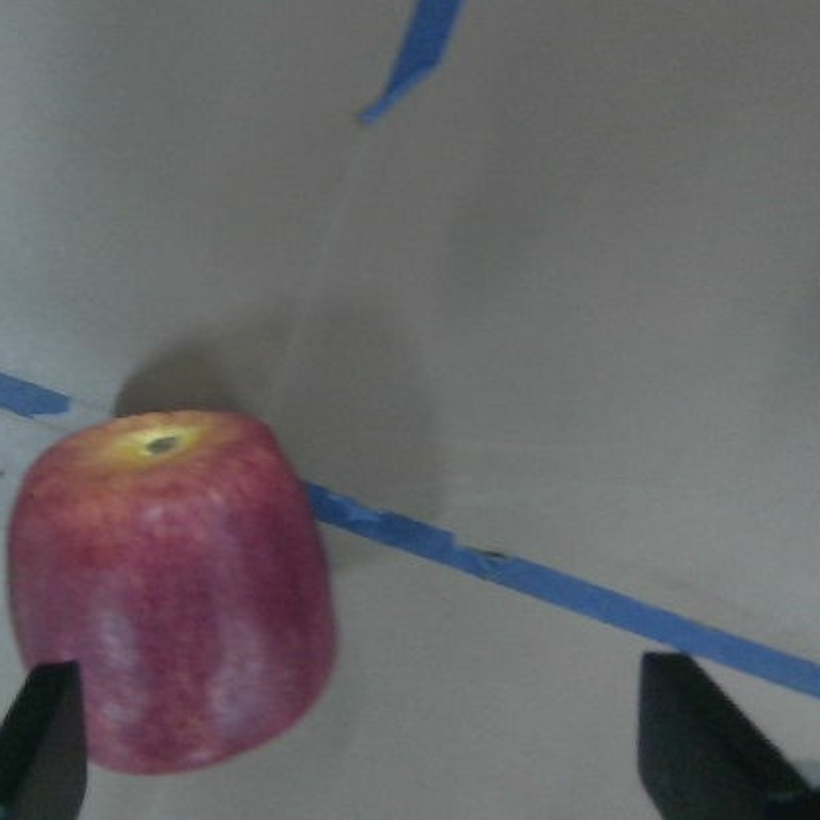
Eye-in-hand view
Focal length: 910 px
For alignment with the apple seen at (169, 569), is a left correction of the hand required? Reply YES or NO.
YES
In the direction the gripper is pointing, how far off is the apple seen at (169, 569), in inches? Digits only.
1.3
